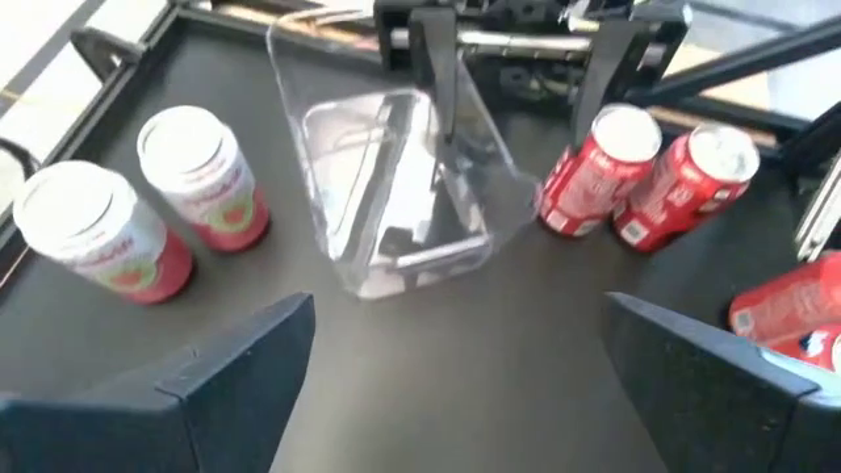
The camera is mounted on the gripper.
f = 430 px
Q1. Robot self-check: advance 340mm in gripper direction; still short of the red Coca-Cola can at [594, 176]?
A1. No.

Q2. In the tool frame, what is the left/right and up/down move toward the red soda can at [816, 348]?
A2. Right: 255mm, down: 110mm.

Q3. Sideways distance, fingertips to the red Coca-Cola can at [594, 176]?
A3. Right: 118mm.

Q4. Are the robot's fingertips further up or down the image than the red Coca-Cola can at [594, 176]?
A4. Down.

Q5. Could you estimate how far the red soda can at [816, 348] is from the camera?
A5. Approx. 285mm.

